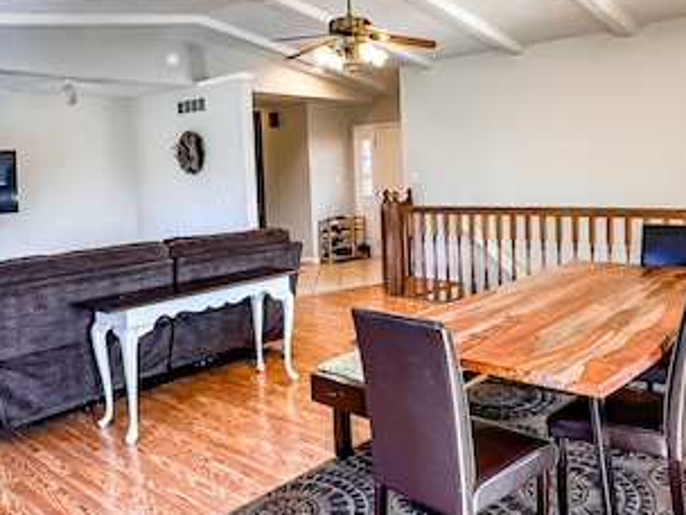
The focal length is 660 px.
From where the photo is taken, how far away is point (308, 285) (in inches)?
314

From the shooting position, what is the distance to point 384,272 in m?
7.22

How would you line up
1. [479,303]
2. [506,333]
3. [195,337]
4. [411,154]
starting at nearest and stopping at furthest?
[506,333]
[479,303]
[195,337]
[411,154]

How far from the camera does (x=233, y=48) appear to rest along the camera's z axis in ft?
25.7

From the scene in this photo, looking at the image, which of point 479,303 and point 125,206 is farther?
point 125,206

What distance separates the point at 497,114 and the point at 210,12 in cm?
321

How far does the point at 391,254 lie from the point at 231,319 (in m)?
2.91

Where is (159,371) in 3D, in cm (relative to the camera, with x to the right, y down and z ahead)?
(-115, 71, 413)

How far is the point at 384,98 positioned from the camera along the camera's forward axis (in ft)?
33.5

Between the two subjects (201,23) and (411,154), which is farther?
(411,154)

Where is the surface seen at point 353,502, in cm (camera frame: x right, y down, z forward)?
(4, 101, 275)

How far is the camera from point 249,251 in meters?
4.61

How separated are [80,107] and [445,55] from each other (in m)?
4.58

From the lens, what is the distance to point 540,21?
5999 millimetres

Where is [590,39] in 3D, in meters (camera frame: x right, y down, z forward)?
(2.42, -2.15, 6.44)

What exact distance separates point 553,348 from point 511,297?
85 centimetres

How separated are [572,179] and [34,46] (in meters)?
5.50

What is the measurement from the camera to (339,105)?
1028cm

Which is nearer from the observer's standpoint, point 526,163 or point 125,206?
point 526,163

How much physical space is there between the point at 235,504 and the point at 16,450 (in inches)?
53.8

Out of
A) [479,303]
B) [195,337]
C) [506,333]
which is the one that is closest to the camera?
[506,333]

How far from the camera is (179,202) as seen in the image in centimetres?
839

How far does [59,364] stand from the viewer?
3675mm
